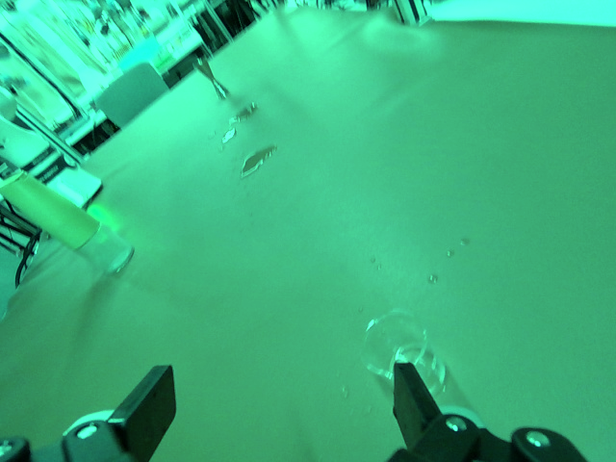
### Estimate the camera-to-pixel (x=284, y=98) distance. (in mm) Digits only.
871

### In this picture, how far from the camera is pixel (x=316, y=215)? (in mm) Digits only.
510

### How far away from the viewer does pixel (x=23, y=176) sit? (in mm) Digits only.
611

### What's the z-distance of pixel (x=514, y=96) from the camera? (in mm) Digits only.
452

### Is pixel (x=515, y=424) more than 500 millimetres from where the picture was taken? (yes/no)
no

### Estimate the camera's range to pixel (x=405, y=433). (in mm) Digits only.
132

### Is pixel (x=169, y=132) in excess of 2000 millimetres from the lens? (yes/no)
no

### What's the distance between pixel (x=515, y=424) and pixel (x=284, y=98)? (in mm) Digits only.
791

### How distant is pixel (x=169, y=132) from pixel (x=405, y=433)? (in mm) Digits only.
1279

